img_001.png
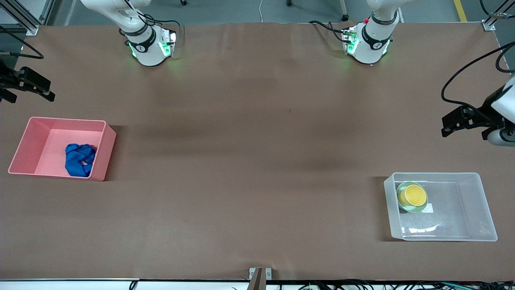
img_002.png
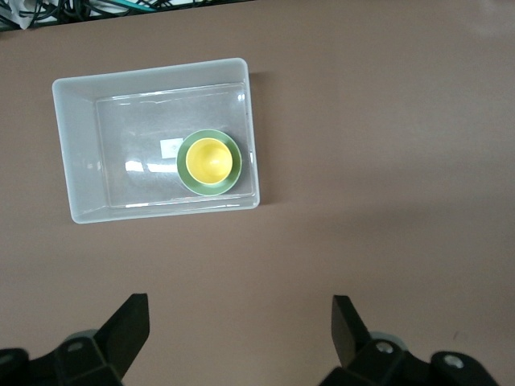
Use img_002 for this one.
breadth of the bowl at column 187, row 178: 12.0 centimetres
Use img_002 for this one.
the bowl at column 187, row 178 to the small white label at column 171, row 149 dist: 7.8 centimetres
